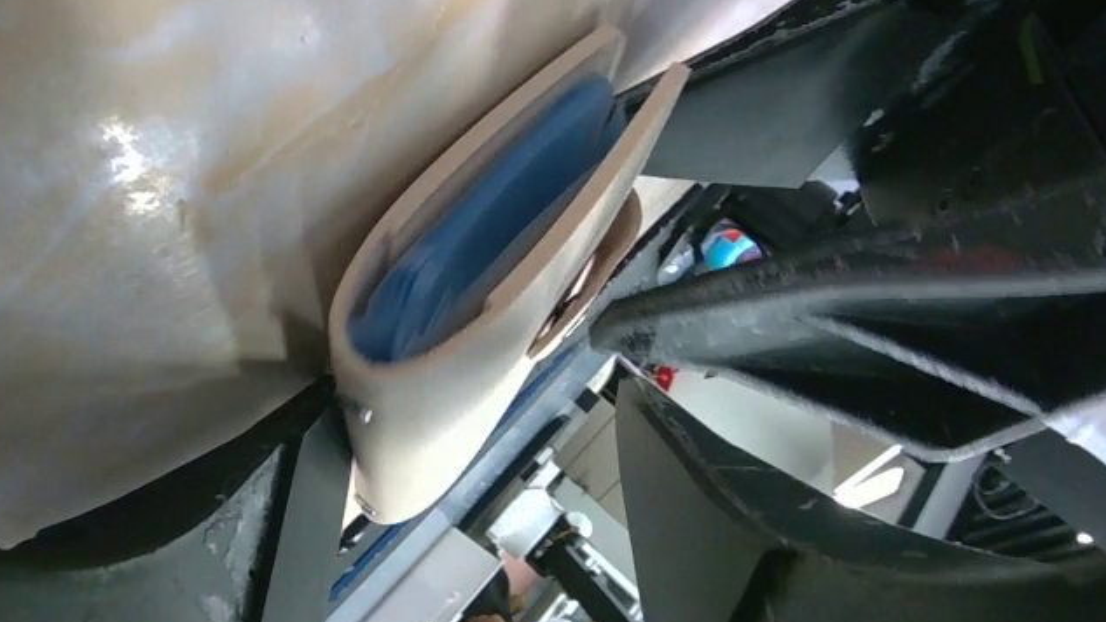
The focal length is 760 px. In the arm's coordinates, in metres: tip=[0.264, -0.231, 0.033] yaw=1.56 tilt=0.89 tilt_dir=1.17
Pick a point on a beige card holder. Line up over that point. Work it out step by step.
Beige card holder: at (427, 402)
Where the gripper would land: (391, 321)
Error right in the image ≈ -0.013 m, ignoring height (the point only appears right of the landing spot because of the viewpoint)
Error up in the image ≈ 0.034 m, ignoring height (the point only appears below the landing spot because of the viewpoint)
Image right, in the arm's axes = (cos(yaw), sin(yaw)) = (cos(1.56), sin(1.56)) = (0.011, 1.000)
Image up, in the arm's axes = (-sin(yaw), cos(yaw)) = (-1.000, 0.011)
Move = error right · image right + error up · image up = -0.013 · (0.011, 1.000) + 0.034 · (-1.000, 0.011) = (-0.034, -0.013) m
Target = tip + move = (0.264, -0.231) + (-0.034, -0.013) = (0.230, -0.244) m
Distance to move = √((-0.034)² + (-0.013)²) = 0.036 m
Lined up before moving (within 0.02 m)? 0.036 ≥ 0.02, so no
